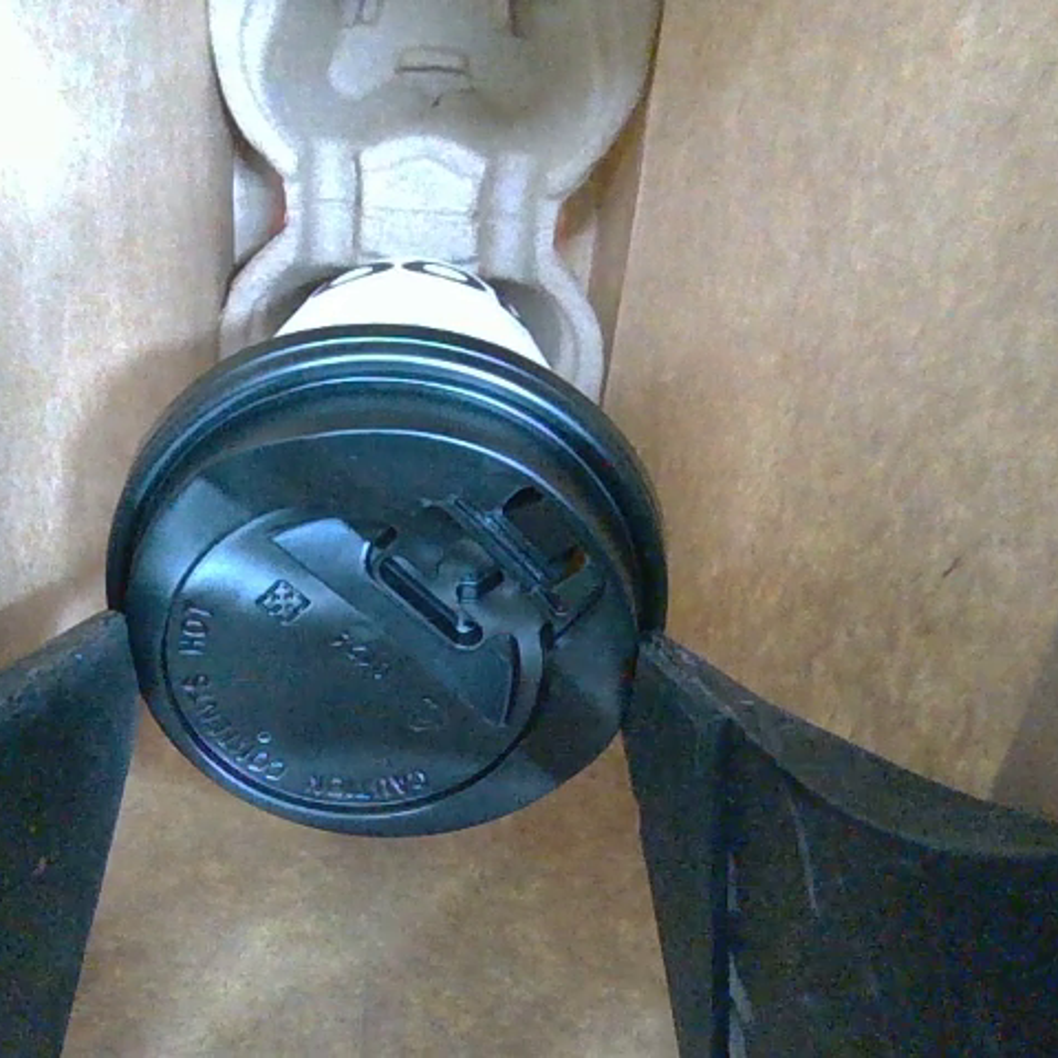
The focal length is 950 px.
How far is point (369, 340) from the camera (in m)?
0.131
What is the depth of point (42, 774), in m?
0.109
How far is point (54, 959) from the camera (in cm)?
11.3
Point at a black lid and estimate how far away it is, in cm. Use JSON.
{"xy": [389, 560], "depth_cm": 13.1}
